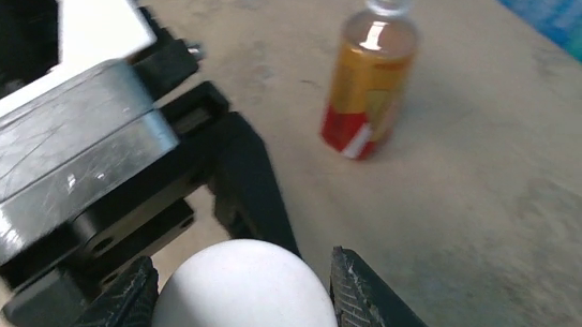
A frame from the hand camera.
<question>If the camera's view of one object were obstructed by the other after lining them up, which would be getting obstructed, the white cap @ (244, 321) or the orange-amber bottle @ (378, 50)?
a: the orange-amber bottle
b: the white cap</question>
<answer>a</answer>
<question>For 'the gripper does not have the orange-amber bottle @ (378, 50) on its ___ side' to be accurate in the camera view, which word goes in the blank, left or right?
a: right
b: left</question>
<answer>b</answer>
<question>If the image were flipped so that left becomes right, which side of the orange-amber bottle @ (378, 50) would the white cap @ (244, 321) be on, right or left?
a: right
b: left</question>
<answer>a</answer>
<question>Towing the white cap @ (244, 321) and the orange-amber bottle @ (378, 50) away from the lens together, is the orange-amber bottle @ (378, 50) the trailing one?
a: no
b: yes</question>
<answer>a</answer>
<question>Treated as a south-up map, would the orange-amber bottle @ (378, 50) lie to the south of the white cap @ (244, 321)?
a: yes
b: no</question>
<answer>a</answer>
